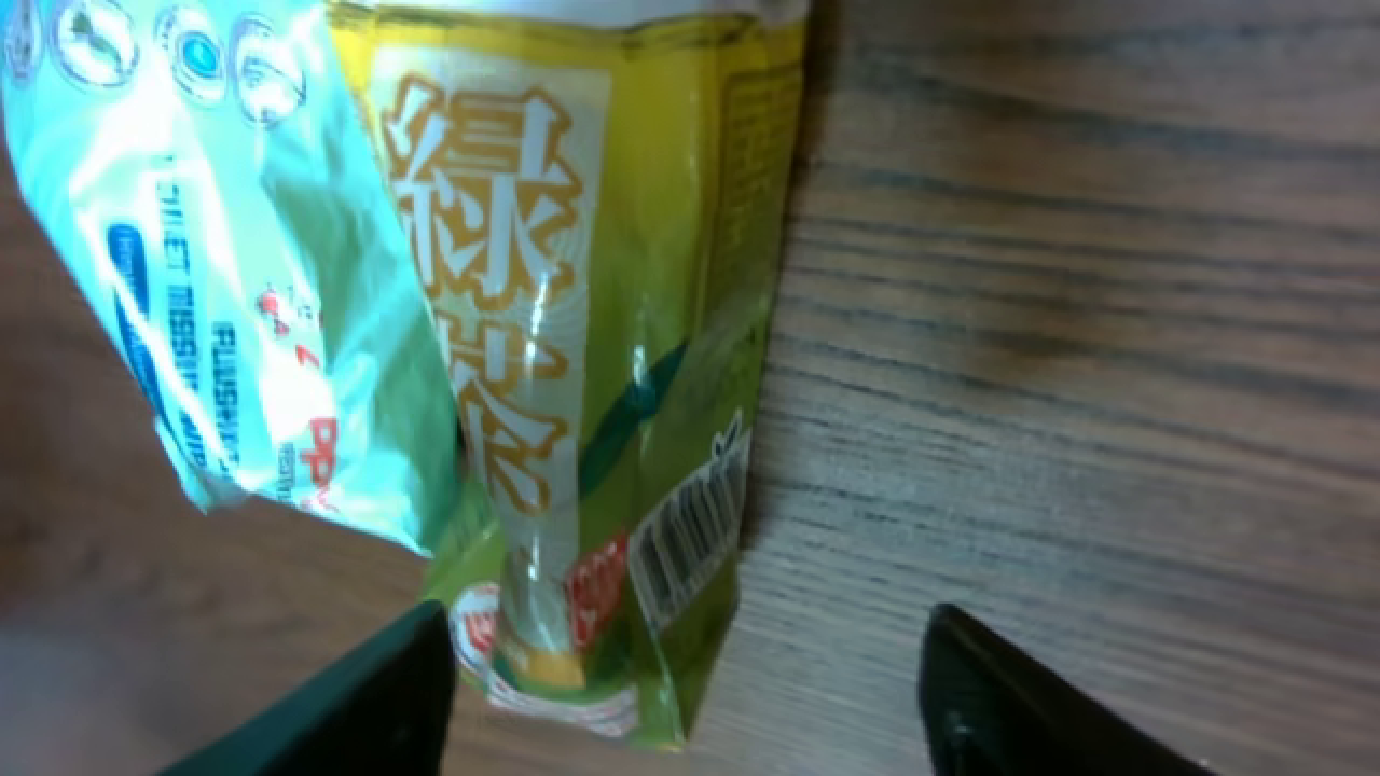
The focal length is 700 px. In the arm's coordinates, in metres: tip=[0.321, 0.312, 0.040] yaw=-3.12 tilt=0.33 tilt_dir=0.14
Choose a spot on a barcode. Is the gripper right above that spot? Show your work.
Barcode: pixel (682, 542)
Spot straight below the gripper: (726, 546)
Gap right in the image ≈ -0.005 m
Gap up in the image ≈ 0.005 m
Image right, in the arm's axes = (cos(yaw), sin(yaw)) = (cos(-3.12), sin(-3.12)) = (-1.000, -0.022)
Image up, in the arm's axes = (-sin(yaw), cos(yaw)) = (0.022, -1.000)
Move = gap right × image right + gap up × image up = -0.005 × (-1.000, -0.022) + 0.005 × (0.022, -1.000) = (0.005, -0.005) m
New position = tip + move = (0.321, 0.312) + (0.005, -0.005) = (0.326, 0.307) m
Distance to move = √(0.005² + (-0.005)²) = 0.007 m
Lined up (within 0.02 m)? 0.007 < 0.02, so yes
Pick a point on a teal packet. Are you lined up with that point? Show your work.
Teal packet: pixel (203, 186)
Spot straight below the gripper: (726, 546)
Gap right in the image ≈ -0.091 m
Gap up in the image ≈ 0.051 m
Image right, in the arm's axes = (cos(yaw), sin(yaw)) = (cos(-3.12), sin(-3.12)) = (-1.000, -0.022)
Image up, in the arm's axes = (-sin(yaw), cos(yaw)) = (0.022, -1.000)
Move = gap right × image right + gap up × image up = -0.091 × (-1.000, -0.022) + 0.051 × (0.022, -1.000) = (0.092, -0.049) m
New position = tip + move = (0.321, 0.312) + (0.092, -0.049) = (0.413, 0.263) m
Distance to move = √(0.092² + (-0.049)²) = 0.104 m
Lined up (within 0.02 m)? 0.104 ≥ 0.02, so no
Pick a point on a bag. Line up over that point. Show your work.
Bag: pixel (583, 121)
Spot straight below the gripper: (726, 546)
Gap right in the image ≈ -0.012 m
Gap up in the image ≈ 0.065 m
Image right, in the arm's axes = (cos(yaw), sin(yaw)) = (cos(-3.12), sin(-3.12)) = (-1.000, -0.022)
Image up, in the arm's axes = (-sin(yaw), cos(yaw)) = (0.022, -1.000)
Move = gap right × image right + gap up × image up = -0.012 × (-1.000, -0.022) + 0.065 × (0.022, -1.000) = (0.013, -0.065) m
New position = tip + move = (0.321, 0.312) + (0.013, -0.065) = (0.334, 0.247) m
Distance to move = √(0.013² + (-0.065)²) = 0.066 m
Lined up already (within 0.02 m)? 0.066 ≥ 0.02, so no
